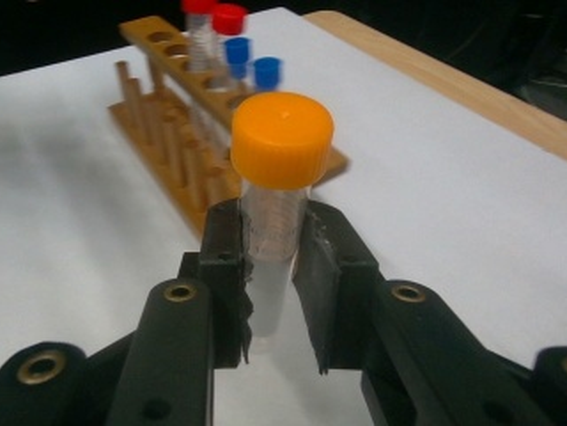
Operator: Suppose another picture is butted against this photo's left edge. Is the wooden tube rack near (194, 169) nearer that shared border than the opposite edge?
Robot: yes
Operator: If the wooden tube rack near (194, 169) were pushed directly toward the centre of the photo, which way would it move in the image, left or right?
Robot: right
